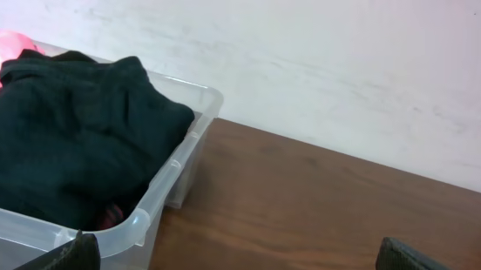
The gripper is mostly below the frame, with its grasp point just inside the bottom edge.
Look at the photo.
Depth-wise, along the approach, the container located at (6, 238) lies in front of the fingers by 4.0 centimeters.
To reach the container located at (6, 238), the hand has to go left.
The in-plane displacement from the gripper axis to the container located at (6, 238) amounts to 11.8 centimeters to the left and 2.7 centimeters down.
